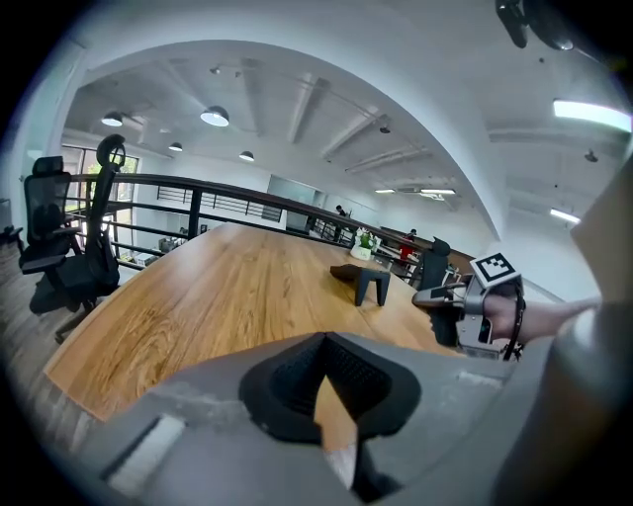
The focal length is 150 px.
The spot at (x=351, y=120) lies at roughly 284.8cm from the camera.
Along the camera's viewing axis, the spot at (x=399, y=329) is 33.9cm out.
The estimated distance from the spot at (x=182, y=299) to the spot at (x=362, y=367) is 31.5cm.
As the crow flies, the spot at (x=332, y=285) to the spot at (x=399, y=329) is 23.8cm.
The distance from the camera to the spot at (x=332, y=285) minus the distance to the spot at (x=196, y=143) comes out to -307.4cm.
